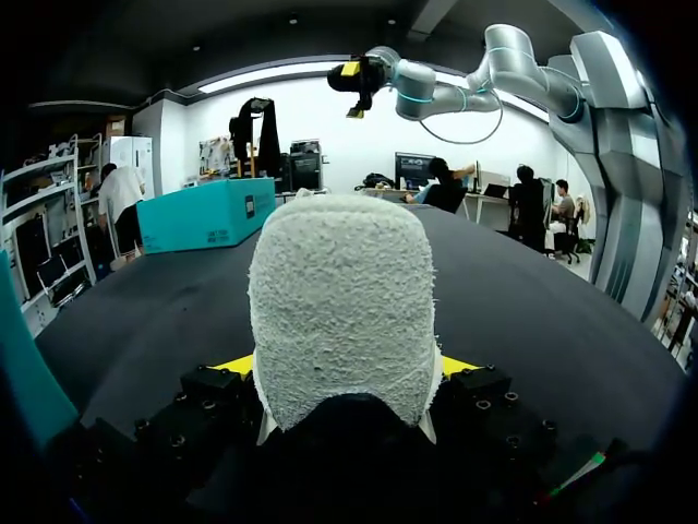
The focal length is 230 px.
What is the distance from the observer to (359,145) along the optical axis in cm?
284.7

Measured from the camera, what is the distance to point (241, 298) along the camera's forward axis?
245 millimetres

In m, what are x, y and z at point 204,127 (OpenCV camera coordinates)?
(-2.209, -2.178, 2.574)

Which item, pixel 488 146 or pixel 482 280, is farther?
pixel 488 146

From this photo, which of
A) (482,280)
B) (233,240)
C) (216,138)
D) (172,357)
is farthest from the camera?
(216,138)

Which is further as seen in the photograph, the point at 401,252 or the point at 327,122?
the point at 327,122

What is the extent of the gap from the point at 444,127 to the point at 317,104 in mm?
1862

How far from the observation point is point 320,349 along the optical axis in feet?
0.189

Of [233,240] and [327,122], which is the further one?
[327,122]

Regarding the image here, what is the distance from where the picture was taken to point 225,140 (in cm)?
270.2

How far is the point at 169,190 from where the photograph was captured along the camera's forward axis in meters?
2.473

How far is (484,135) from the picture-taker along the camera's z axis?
2752 mm

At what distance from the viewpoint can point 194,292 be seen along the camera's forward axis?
257mm

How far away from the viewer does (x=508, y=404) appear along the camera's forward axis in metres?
0.050

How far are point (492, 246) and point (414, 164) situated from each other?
2868 millimetres

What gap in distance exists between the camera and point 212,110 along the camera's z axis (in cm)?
248.9

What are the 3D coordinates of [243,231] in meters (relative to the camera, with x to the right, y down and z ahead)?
(-0.235, -0.081, 0.485)

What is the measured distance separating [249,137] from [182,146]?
1.772 metres

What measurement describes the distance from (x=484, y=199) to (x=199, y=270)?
3371mm

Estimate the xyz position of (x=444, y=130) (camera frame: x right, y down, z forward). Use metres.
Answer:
(1.442, -2.030, 2.755)

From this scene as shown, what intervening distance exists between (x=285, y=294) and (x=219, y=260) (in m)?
0.377

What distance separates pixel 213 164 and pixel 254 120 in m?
1.130

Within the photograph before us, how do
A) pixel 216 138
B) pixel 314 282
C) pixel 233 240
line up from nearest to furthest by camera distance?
pixel 314 282 < pixel 233 240 < pixel 216 138
